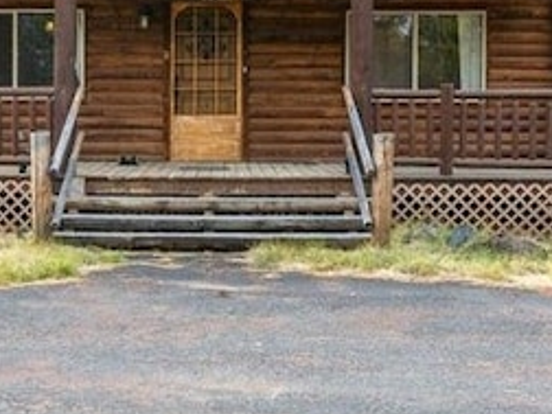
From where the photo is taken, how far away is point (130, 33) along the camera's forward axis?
1357 cm

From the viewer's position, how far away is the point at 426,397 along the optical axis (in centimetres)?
565

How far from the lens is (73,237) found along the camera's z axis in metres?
10.4

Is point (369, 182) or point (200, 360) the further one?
point (369, 182)

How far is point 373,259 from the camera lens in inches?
384

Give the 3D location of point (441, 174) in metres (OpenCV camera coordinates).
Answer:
(1.82, -0.37, 11.46)

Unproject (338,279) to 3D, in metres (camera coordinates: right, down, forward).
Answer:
(0.54, 0.62, 9.11)

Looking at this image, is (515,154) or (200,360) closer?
(200,360)

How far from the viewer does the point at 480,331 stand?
724 centimetres

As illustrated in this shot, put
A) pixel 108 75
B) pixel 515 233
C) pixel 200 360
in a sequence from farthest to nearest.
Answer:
pixel 108 75
pixel 515 233
pixel 200 360

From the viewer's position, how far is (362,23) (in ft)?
36.9

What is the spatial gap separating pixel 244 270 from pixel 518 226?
361 centimetres

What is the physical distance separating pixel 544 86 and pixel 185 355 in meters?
8.84

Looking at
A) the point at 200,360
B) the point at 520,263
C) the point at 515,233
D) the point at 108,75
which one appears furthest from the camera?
the point at 108,75

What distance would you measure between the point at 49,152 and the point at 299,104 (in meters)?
4.14

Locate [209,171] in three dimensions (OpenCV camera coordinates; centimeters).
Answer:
(-78, -41, 1183)

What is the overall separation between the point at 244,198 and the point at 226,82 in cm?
310

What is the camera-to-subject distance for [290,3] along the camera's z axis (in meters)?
13.6

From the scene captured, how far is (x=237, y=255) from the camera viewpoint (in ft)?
33.7

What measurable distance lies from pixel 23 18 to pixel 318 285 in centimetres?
673

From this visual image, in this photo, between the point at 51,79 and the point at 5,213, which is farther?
the point at 51,79

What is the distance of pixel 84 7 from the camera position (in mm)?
13446

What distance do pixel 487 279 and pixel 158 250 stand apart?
10.7 ft
